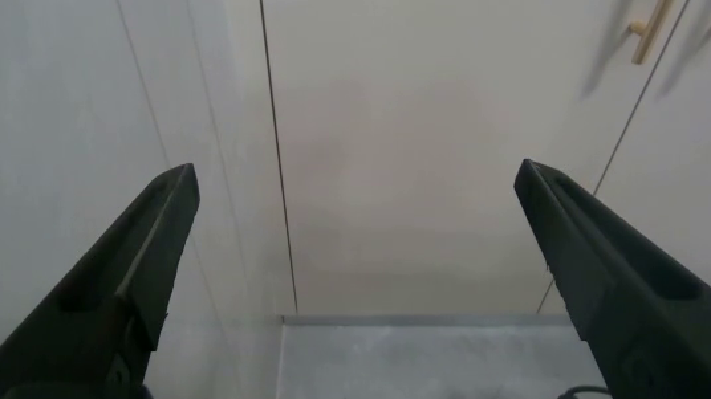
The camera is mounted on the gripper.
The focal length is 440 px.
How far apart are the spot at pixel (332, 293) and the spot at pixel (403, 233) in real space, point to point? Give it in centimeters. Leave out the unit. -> 16.2
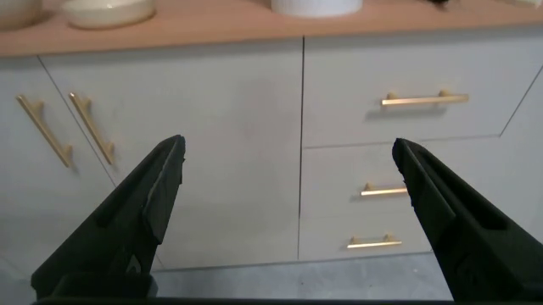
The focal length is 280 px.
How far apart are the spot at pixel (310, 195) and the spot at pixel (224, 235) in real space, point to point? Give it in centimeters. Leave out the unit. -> 25.6
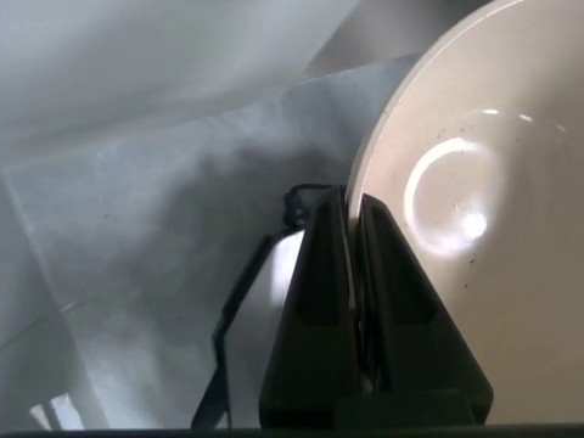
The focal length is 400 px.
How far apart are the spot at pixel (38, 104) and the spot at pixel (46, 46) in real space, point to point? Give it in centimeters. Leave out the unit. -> 9.8
